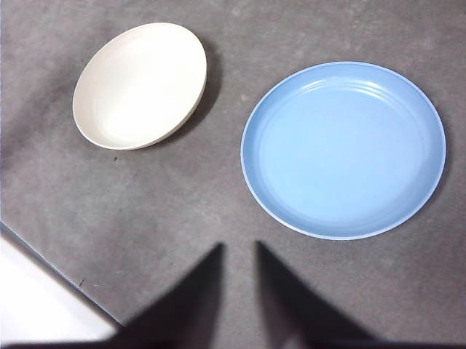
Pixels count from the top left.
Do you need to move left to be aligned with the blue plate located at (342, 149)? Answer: no
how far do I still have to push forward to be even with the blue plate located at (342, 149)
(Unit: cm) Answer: 23.6 cm
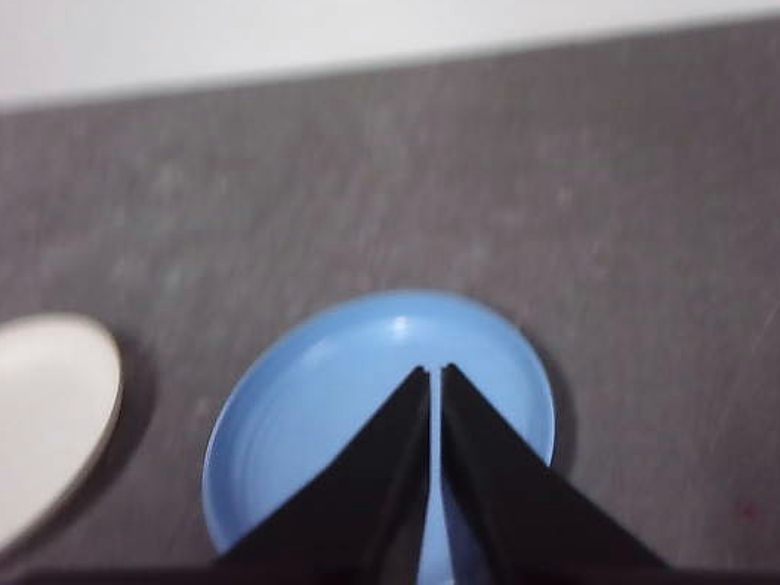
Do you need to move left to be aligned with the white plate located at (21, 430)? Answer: yes
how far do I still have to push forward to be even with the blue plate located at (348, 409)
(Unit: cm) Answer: 23.8 cm
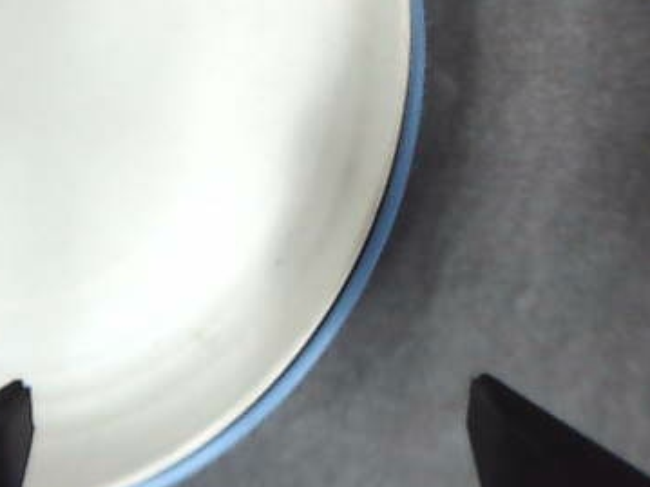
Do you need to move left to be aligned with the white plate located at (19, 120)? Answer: yes
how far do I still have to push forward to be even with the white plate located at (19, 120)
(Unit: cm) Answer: 9.8 cm
